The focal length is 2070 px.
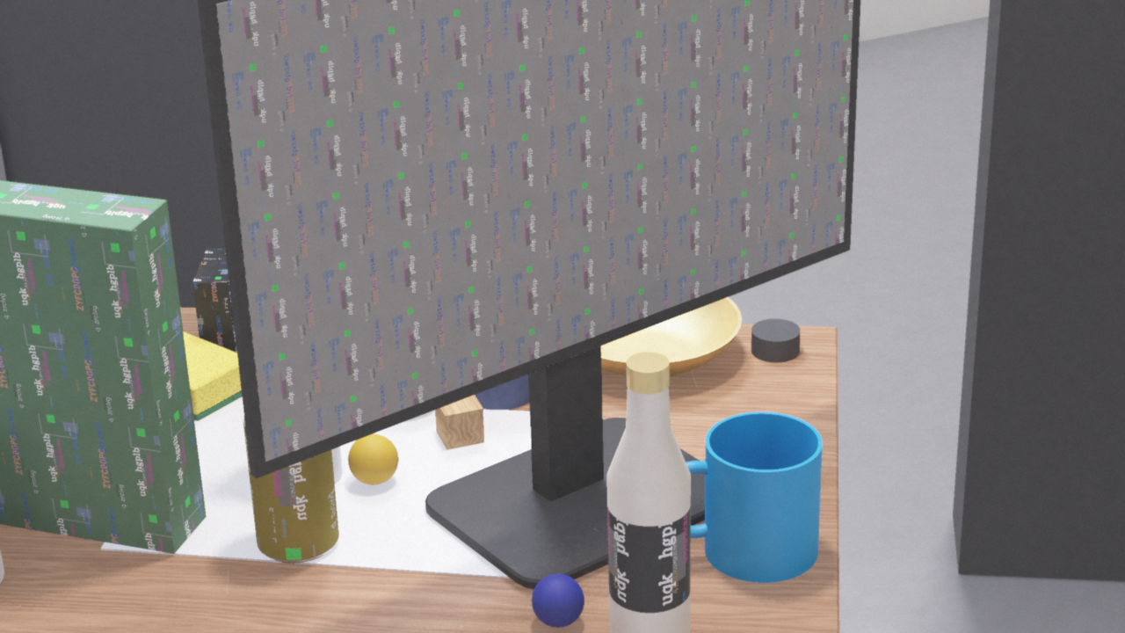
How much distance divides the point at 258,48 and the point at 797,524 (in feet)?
1.818

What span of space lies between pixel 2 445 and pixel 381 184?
42.7 cm

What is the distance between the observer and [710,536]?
1.615 meters

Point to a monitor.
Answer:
(509, 216)

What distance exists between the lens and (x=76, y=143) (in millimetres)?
3491

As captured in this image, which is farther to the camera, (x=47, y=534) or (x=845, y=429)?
(x=845, y=429)

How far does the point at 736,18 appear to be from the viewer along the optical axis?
5.275 feet

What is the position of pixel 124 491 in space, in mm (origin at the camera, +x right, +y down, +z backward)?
(-347, 139, -1641)

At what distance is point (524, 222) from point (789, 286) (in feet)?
7.641

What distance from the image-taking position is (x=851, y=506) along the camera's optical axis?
317.0cm

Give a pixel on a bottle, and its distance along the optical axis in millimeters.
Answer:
[649,510], 1462 millimeters

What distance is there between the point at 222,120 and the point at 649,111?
1.211ft

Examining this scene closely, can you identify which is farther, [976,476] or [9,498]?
[976,476]

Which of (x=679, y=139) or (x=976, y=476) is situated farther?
(x=976, y=476)

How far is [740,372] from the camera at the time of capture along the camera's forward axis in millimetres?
1898

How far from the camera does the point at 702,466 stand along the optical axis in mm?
1593

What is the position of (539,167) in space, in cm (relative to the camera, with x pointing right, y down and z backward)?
(-1.7, -11.1, -154.0)

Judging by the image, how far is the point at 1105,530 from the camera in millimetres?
2937

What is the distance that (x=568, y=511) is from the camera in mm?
1677
